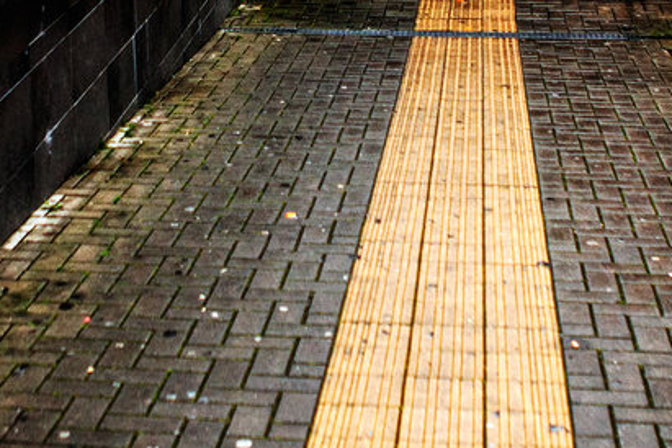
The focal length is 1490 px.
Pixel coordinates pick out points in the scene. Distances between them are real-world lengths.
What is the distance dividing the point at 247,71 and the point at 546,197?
3.00m

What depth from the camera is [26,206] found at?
7.10m

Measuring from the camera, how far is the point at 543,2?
11.6 meters

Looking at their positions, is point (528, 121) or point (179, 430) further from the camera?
point (528, 121)

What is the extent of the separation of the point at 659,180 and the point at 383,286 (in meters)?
1.99

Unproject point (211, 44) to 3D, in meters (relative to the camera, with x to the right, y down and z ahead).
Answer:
(-0.87, -1.25, 10.44)

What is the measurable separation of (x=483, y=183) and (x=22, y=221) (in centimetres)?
228

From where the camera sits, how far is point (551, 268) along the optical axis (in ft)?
21.4

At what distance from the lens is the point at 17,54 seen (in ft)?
22.3

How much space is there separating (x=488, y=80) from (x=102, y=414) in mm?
4789

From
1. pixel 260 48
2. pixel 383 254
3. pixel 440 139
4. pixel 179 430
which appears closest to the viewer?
pixel 179 430

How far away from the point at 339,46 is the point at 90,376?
5.12m

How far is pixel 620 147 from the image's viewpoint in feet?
26.7

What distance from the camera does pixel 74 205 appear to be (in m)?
7.35

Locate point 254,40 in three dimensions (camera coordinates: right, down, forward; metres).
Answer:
(-0.58, -1.31, 10.57)

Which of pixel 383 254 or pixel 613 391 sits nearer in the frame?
pixel 613 391

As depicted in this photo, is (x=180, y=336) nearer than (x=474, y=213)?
Yes

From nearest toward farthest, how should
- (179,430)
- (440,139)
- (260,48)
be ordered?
(179,430) → (440,139) → (260,48)

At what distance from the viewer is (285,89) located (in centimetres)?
933

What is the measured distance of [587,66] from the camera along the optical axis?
9.82 metres

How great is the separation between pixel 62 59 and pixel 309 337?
2361mm

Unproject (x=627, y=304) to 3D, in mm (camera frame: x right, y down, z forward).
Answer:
(1195, 333, 6110)

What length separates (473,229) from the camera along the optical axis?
6982mm
